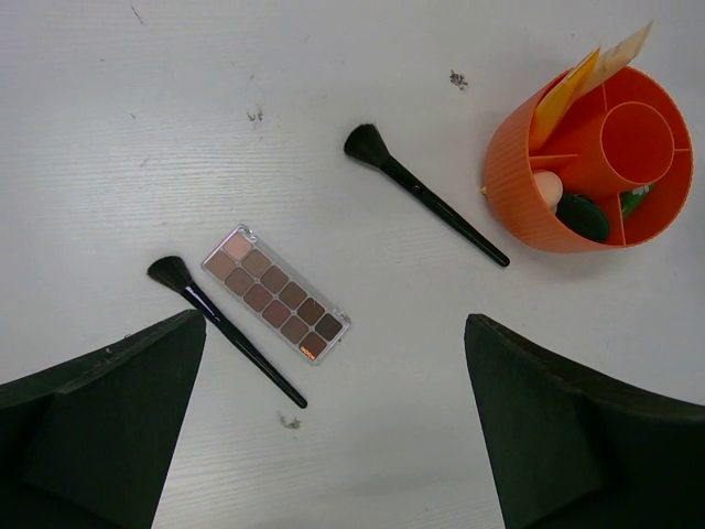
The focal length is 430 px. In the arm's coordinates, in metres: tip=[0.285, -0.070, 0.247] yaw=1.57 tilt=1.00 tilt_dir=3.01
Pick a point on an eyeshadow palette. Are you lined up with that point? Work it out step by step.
Eyeshadow palette: pixel (275, 292)
Where the gripper would land if it went straight down: (292, 317)
Offset right in the picture ≈ -0.015 m
Offset up in the picture ≈ 0.022 m
Picture right, in the arm's axes = (cos(yaw), sin(yaw)) = (cos(1.57), sin(1.57)) = (0.001, 1.000)
Picture up, in the arm's axes = (-sin(yaw), cos(yaw)) = (-1.000, 0.001)
Move = offset right · picture right + offset up · picture up = -0.015 · (0.001, 1.000) + 0.022 · (-1.000, 0.001) = (-0.022, -0.015) m
New position = tip + move = (0.285, -0.070) + (-0.022, -0.015) = (0.263, -0.085) m
Length of the move = √((-0.022)² + (-0.015)²) = 0.027 m
Lined up (within 0.02 m)? 0.027 ≥ 0.02, so no
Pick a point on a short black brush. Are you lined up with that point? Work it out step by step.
Short black brush: pixel (366, 146)
Where the gripper would land if it went straight down: (292, 317)
Offset right in the picture ≈ 0.061 m
Offset up in the picture ≈ 0.151 m
Picture right, in the arm's axes = (cos(yaw), sin(yaw)) = (cos(1.57), sin(1.57)) = (0.001, 1.000)
Picture up, in the arm's axes = (-sin(yaw), cos(yaw)) = (-1.000, 0.001)
Move = offset right · picture right + offset up · picture up = 0.061 · (0.001, 1.000) + 0.151 · (-1.000, 0.001) = (-0.151, 0.061) m
New position = tip + move = (0.285, -0.070) + (-0.151, 0.061) = (0.134, -0.009) m
Length of the move = √((-0.151)² + 0.061²) = 0.163 m
Lined up (within 0.02 m)? 0.163 ≥ 0.02, so no
